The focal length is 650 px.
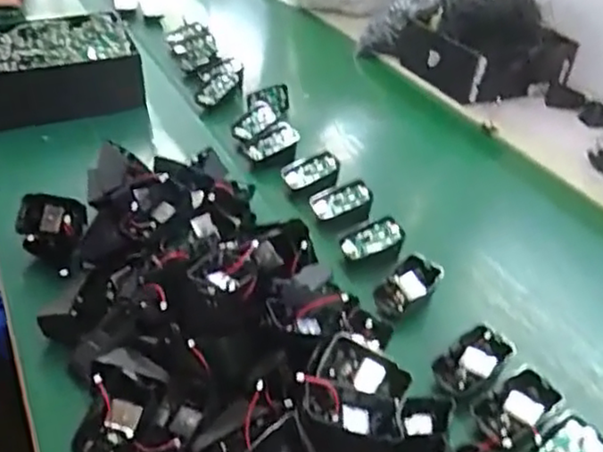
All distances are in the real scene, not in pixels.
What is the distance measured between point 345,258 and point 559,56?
24.70 inches

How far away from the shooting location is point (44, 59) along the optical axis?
945mm

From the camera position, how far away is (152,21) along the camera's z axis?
1.28m

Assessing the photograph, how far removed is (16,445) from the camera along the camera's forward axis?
2.209 ft

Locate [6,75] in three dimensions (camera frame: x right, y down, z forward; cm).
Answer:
(-40.3, -20.6, 89.2)

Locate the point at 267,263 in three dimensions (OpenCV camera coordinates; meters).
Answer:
(-0.032, 0.035, 0.608)

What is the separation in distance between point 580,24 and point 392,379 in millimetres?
1388

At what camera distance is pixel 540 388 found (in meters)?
0.54

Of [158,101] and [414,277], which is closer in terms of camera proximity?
[414,277]

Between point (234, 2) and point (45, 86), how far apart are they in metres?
0.95

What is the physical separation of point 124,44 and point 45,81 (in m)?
0.12

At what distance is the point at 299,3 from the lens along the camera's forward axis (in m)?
1.42

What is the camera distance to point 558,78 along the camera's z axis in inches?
43.71

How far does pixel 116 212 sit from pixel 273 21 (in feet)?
3.97

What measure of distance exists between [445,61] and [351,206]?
1.480 ft

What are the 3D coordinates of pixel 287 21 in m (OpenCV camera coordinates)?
(-0.036, -0.530, 1.679)

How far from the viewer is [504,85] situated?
1109mm

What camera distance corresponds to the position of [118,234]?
62.5 centimetres

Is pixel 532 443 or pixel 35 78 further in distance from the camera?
pixel 35 78

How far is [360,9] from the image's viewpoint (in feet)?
4.58

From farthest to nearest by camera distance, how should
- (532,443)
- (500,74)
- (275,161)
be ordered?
(500,74), (275,161), (532,443)

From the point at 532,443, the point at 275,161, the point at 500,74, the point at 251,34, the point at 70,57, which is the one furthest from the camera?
the point at 251,34

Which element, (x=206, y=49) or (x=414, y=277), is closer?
(x=414, y=277)
